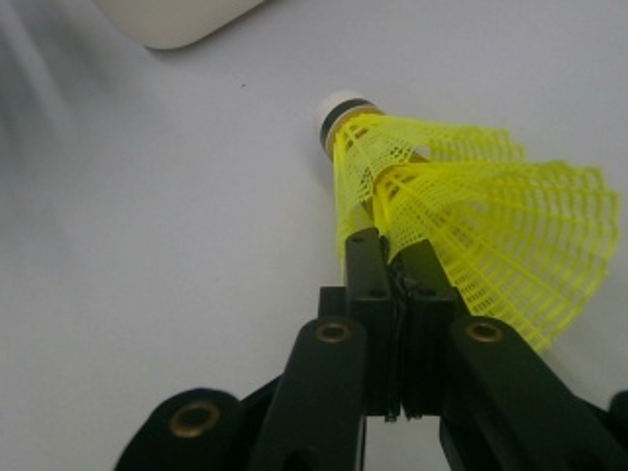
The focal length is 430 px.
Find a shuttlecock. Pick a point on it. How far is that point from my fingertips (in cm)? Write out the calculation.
Where the fingertips would meet: at (382, 260), depth ≈ 11.2 cm
Shuttlecock: at (444, 210), depth ≈ 14.7 cm
Forward = object depth - fingertip depth = 14.7 - 11.2 = 3.5 cm
Right of the fingertips ≈ 2.4 cm
Down from the fingertips ≈ -1.5 cm
Total distance = √(forward² + right² + down²) = √(3.5² + 2.4² + (-1.5)²) = 4.5 cm
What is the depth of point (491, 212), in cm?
14.8
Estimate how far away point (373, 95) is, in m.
0.193
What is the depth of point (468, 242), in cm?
14.9
